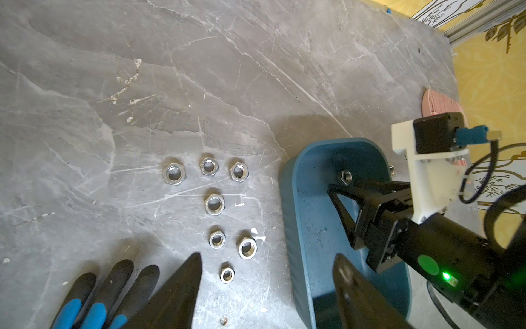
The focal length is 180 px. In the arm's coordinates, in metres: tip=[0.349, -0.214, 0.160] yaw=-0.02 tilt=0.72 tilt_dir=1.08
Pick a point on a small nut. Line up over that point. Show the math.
Small nut: pixel (214, 203)
Going straight down, the gripper lands at: (220, 220)
Gap right in the picture ≈ -0.008 m
Gap up in the picture ≈ 0.019 m
Picture right, in the arm's axes = (cos(yaw), sin(yaw)) = (cos(-0.02), sin(-0.02)) = (1.000, -0.020)
Picture up, in the arm's axes = (-sin(yaw), cos(yaw)) = (0.020, 1.000)
Move = gap right * picture right + gap up * picture up = -0.008 * (1.000, -0.020) + 0.019 * (0.020, 1.000) = (-0.008, 0.019) m
Target = tip + move = (0.349, -0.214) + (-0.008, 0.019) = (0.341, -0.195) m
Length of the move = sqrt((-0.008)^2 + 0.019^2) = 0.021 m
Lined up before the move (within 0.02 m)? 0.021 >= 0.02, so no
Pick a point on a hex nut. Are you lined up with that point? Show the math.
Hex nut: pixel (247, 247)
Going straight down, the gripper lands at: (220, 220)
Gap right in the picture ≈ 0.036 m
Gap up in the picture ≈ -0.035 m
Picture right, in the arm's axes = (cos(yaw), sin(yaw)) = (cos(-0.02), sin(-0.02)) = (1.000, -0.020)
Picture up, in the arm's axes = (-sin(yaw), cos(yaw)) = (0.020, 1.000)
Move = gap right * picture right + gap up * picture up = 0.036 * (1.000, -0.020) + (-0.035) * (0.020, 1.000) = (0.035, -0.036) m
Target = tip + move = (0.349, -0.214) + (0.035, -0.036) = (0.384, -0.250) m
Length of the move = sqrt(0.035^2 + (-0.036)^2) = 0.050 m
Lined up (within 0.02 m)? 0.050 >= 0.02, so no
